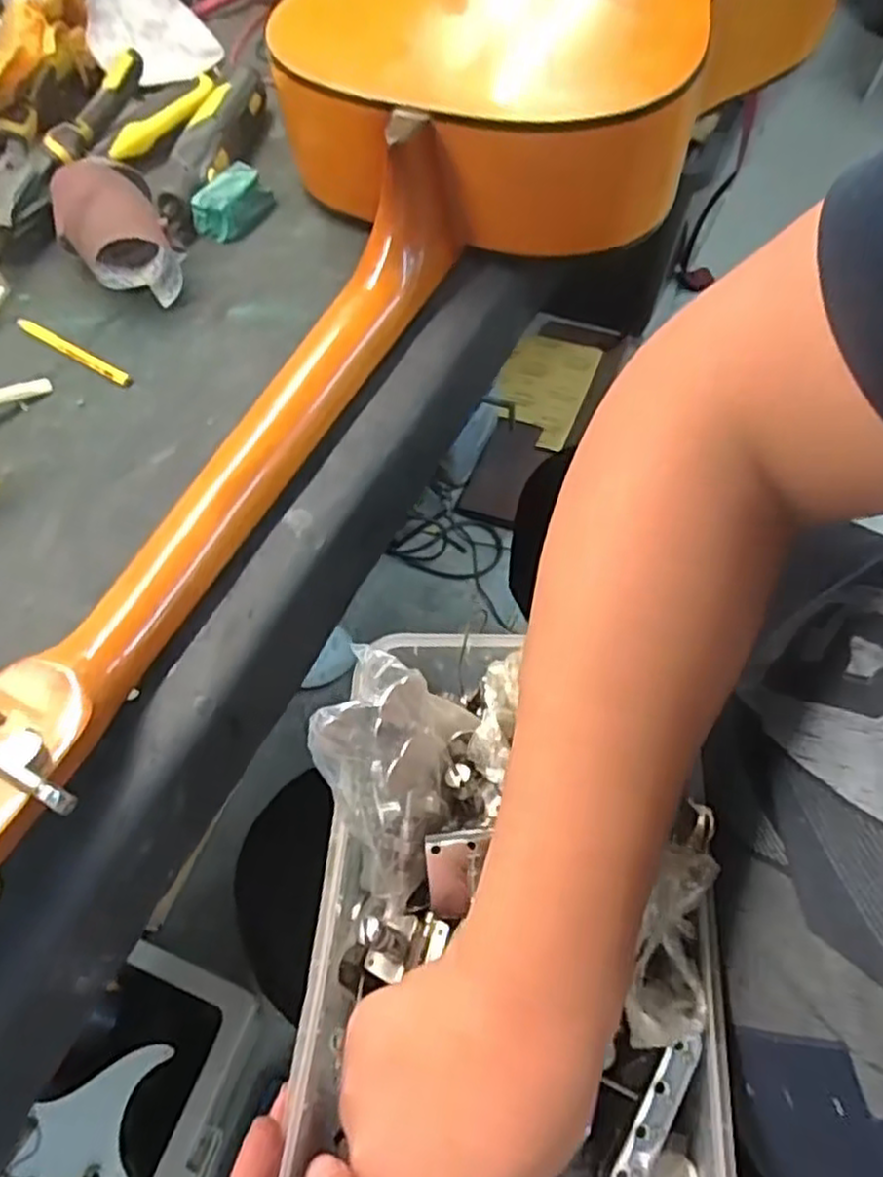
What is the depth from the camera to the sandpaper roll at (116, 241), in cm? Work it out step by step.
Opposite edges: (92, 157), (163, 309)
Actual size across the line of sight ≈ 11.6 cm
Size in pixels = √((163 - 92)² + (309 - 157)²) = 168 px
Focal length ≈ 720 px
Distance = focal length × actual size / size in pixels = 720 × 11.6 / 168 = 49.7 cm
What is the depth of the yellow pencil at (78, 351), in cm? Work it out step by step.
Opposite edges: (16, 320), (131, 384)
Actual size across the line of sight ≈ 8.6 cm
Size in pixels = √((131 - 16)² + (384 - 320)²) = 132 px
Distance = focal length × actual size / size in pixels = 720 × 8.6 / 132 = 46.9 cm
